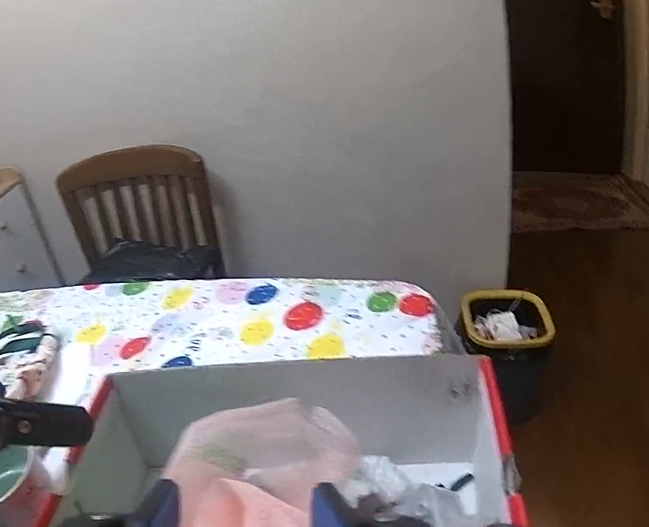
How far is the spot at pixel x=550, y=448 from me, looking through this camera? In feet, please. Leave out the unit. -> 4.1
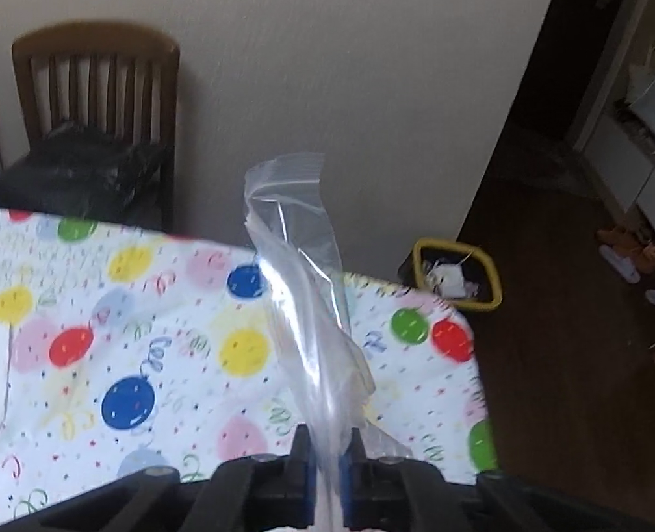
How far is the spot at pixel x=168, y=210 from me, looking through this camera? In feet, please. Leave out the unit. -> 3.5
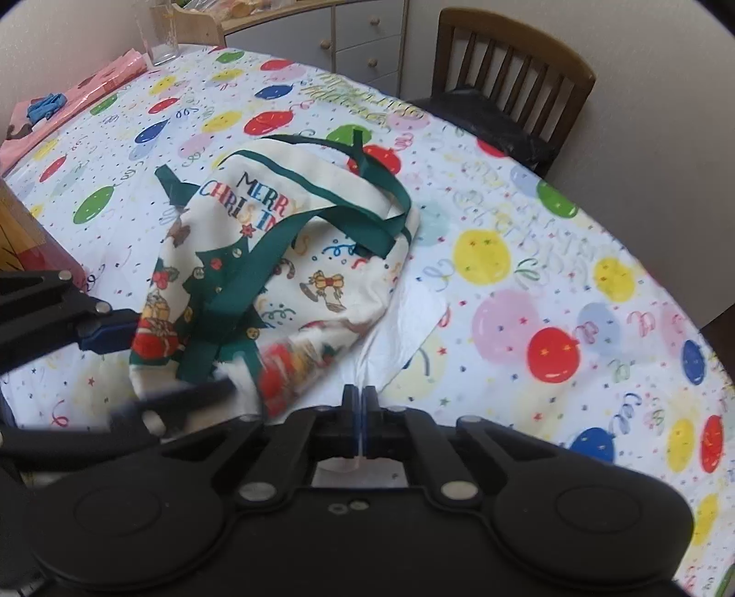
How far is the spot at pixel x=625, y=147 from me, looking through this camera? In feet, please. Leave out the unit. -> 1.9
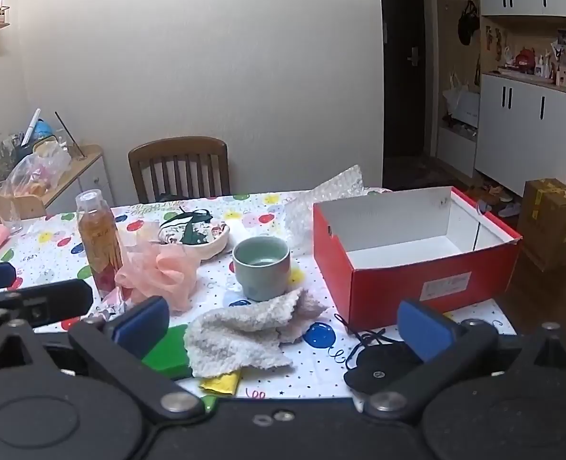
How far is the spot at pixel x=474, y=80 from me, looking through this camera? In feet, please. Leave out the unit. -> 7.7
